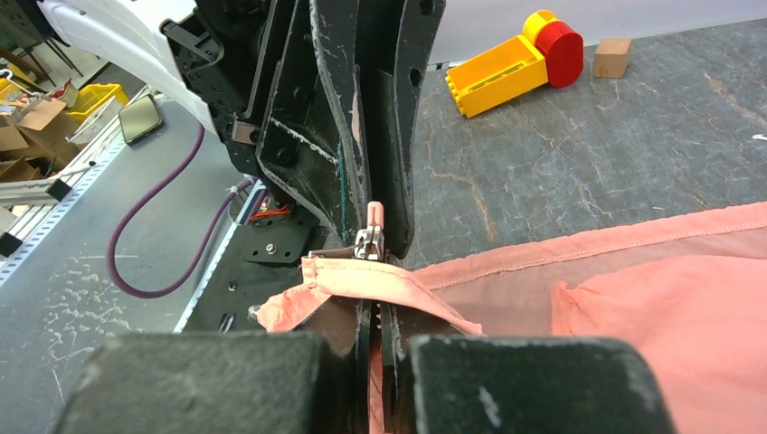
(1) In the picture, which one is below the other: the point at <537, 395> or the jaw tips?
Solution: The point at <537, 395>.
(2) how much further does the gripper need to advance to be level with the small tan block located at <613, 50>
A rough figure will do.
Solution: About 12 in.
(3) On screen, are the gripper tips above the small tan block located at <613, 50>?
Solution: No.
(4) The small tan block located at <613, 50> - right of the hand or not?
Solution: Yes.
